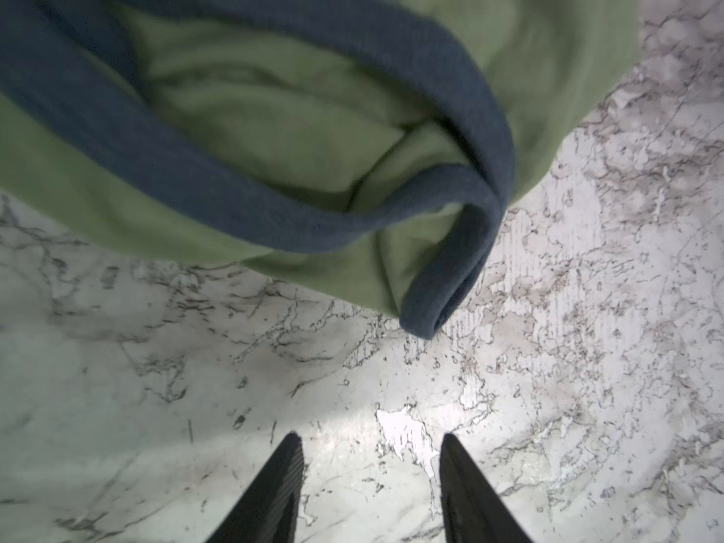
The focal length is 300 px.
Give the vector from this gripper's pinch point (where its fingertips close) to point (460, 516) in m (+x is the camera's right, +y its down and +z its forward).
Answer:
(0.023, 0.003, -0.021)

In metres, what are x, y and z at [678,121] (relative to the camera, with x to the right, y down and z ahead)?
(0.216, -0.096, 0.204)

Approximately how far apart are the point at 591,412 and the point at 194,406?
0.219 m

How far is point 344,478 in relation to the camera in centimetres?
14.7

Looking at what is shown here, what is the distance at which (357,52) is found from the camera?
0.077 metres

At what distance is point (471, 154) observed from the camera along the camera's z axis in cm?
9.8

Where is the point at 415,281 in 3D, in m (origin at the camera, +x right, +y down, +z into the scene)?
(0.023, 0.004, 0.129)

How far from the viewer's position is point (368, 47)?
7.6 cm

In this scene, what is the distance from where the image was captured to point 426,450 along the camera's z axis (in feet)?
0.513

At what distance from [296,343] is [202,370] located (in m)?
0.042

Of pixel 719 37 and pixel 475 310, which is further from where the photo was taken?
pixel 719 37

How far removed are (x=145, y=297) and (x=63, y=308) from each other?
2.9 cm

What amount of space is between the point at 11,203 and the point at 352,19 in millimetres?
148

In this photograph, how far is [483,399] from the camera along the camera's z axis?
6.47 inches

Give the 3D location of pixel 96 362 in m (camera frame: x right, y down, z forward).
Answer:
(-0.110, 0.035, 0.127)

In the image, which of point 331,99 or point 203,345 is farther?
point 203,345

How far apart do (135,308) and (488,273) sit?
0.172m

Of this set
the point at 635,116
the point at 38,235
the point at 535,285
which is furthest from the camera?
the point at 635,116

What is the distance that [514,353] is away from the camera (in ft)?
0.557

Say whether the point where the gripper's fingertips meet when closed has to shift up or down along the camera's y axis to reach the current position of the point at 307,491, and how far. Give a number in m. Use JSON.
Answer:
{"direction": "down", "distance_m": 0.045}

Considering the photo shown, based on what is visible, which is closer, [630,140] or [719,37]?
[630,140]

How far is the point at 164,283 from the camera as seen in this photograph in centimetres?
13.4

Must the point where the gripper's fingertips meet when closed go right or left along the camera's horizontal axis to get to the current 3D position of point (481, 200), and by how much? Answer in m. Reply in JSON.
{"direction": "right", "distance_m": 0.037}

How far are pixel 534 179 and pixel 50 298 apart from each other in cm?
19.4

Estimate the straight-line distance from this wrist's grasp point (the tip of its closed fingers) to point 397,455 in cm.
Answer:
7.2

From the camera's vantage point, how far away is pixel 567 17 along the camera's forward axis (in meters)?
0.085

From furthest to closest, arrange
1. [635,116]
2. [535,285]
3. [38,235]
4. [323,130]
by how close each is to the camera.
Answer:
1. [635,116]
2. [535,285]
3. [38,235]
4. [323,130]
